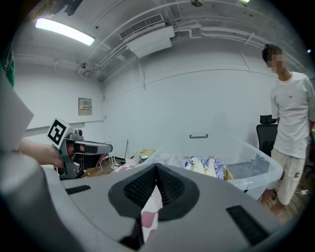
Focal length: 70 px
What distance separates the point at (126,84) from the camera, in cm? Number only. 185.9
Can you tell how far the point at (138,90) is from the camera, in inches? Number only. 69.3
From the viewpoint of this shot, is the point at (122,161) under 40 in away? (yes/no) no
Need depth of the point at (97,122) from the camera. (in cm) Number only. 211.7
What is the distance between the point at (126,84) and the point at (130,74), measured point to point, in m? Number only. 0.302
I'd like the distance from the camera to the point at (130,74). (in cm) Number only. 176.6
